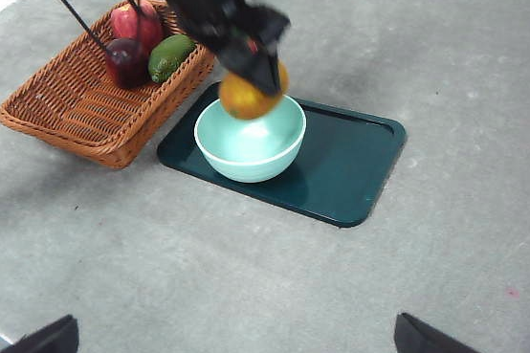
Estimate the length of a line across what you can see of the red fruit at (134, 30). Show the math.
Actual span ~ 6.6 cm
Opposite edges: (115, 37), (159, 22)
Span in the image = sqrt((159 - 115)**2 + (37 - 22)**2) = 46 px
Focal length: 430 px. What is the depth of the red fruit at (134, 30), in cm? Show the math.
Depth = focal length * actual span / span in the image = 430 * 6.6 / 46 = 61.7 cm
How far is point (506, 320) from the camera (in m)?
0.364
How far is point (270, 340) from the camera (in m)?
0.380
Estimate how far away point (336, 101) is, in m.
0.551
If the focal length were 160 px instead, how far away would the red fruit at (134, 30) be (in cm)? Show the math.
Depth = focal length * actual span / span in the image = 160 * 6.6 / 46 = 23.0 cm
